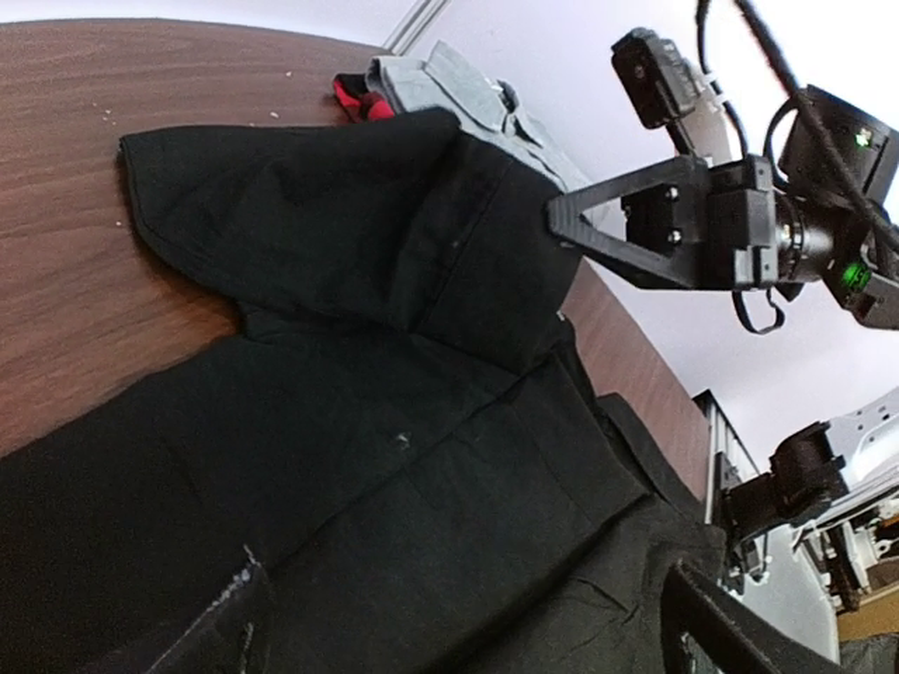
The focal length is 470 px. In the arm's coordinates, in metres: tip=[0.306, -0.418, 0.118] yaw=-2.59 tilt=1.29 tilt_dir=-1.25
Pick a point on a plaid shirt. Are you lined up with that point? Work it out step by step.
Plaid shirt: at (360, 98)
Where the gripper would land if lowered vertically: (304, 637)
Gap right in the picture ≈ -0.075 m (as if seen from straight overhead; perspective puts the point's pixel right of the landing spot)
Gap up in the picture ≈ 0.417 m
Picture right, in the arm's axes = (cos(yaw), sin(yaw)) = (cos(-2.59), sin(-2.59)) = (-0.852, -0.524)
Picture up, in the arm's axes = (-sin(yaw), cos(yaw)) = (0.524, -0.852)
Move = gap right × picture right + gap up × picture up = -0.075 × (-0.852, -0.524) + 0.417 × (0.524, -0.852) = (0.282, -0.316) m
Target = tip + move = (0.306, -0.418) + (0.282, -0.316) = (0.588, -0.734) m
Length of the move = √(0.282² + (-0.316)²) = 0.424 m
Lined up (within 0.02 m)? 0.424 ≥ 0.02, so no
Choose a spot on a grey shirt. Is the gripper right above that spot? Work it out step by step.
Grey shirt: at (457, 91)
Where the gripper would land if lowered vertically: (304, 637)
Gap right in the picture ≈ 0.000 m
Gap up in the picture ≈ 0.448 m
Picture right, in the arm's axes = (cos(yaw), sin(yaw)) = (cos(-2.59), sin(-2.59)) = (-0.852, -0.524)
Picture up, in the arm's axes = (-sin(yaw), cos(yaw)) = (0.524, -0.852)
Move = gap right × picture right + gap up × picture up = 0.000 × (-0.852, -0.524) + 0.448 × (0.524, -0.852) = (0.235, -0.382) m
Target = tip + move = (0.306, -0.418) + (0.235, -0.382) = (0.541, -0.800) m
Length of the move = √(0.235² + (-0.382)²) = 0.448 m
Lined up (within 0.02 m)? 0.448 ≥ 0.02, so no
